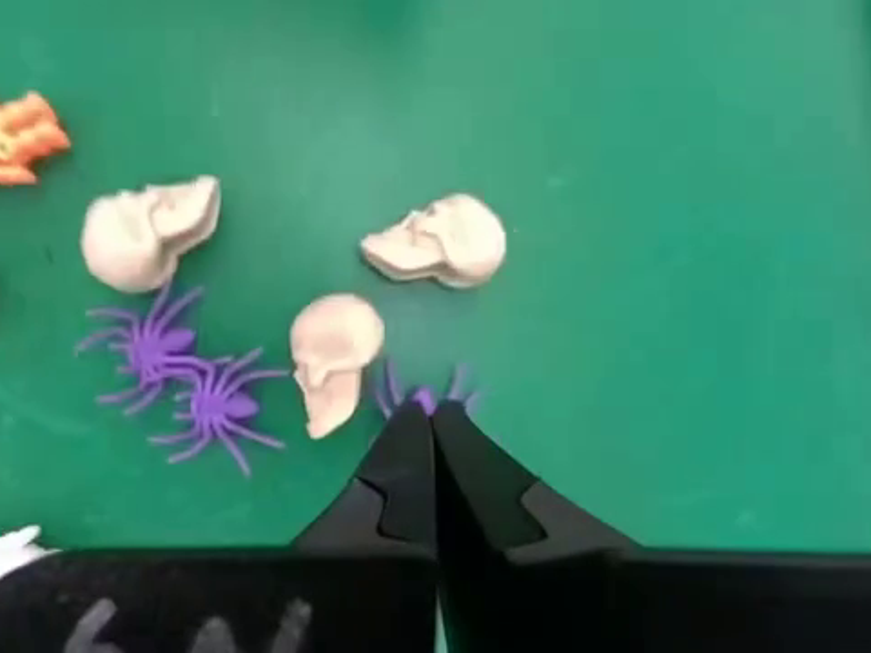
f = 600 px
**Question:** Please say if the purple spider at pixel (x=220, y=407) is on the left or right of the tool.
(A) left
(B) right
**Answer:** (A)

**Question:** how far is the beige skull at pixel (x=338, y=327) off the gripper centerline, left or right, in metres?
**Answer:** 0.02 m to the left

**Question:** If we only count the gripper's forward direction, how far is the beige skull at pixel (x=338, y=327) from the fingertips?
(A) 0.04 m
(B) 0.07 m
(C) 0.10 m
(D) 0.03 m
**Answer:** (A)

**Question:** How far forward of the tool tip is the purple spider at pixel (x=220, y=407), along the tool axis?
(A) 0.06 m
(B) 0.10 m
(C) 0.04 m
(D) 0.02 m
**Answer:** (C)

